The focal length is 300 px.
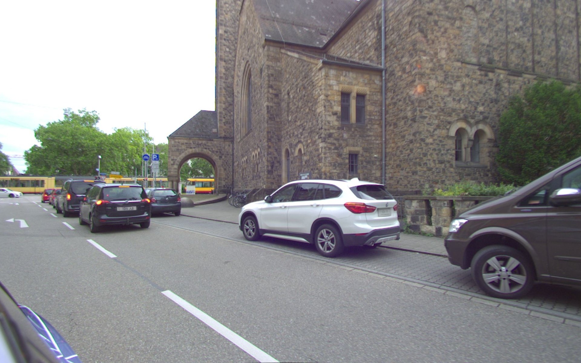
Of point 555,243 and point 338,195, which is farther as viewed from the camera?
point 338,195

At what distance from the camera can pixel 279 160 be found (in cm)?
1975

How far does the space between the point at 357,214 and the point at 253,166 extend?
18837 millimetres

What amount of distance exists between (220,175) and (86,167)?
189 ft

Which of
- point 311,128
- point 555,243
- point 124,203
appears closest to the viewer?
point 555,243

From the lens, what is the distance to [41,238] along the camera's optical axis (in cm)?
918

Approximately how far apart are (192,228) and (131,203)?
7.47ft

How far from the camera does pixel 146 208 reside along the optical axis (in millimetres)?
10424

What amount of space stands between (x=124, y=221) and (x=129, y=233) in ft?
1.53

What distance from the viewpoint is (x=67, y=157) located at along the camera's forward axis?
7278 centimetres

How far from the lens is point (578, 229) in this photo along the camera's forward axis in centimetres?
328

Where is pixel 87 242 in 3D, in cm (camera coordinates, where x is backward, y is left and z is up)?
(-849, 558, -169)

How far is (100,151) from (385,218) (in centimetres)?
8500

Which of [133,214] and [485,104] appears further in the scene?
[485,104]

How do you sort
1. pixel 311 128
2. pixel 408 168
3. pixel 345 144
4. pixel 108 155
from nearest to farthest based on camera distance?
1. pixel 408 168
2. pixel 345 144
3. pixel 311 128
4. pixel 108 155

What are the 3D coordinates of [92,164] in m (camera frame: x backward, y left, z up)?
(-76.28, 48.96, 3.93)

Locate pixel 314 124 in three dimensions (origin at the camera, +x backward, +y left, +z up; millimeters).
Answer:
(-14476, -1367, 2594)

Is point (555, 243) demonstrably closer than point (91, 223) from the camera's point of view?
Yes

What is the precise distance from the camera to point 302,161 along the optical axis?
1597cm

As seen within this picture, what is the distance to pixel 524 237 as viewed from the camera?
3645 millimetres

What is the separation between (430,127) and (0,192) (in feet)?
196

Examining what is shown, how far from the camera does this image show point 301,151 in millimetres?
16701

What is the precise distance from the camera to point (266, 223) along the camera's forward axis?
7496 millimetres
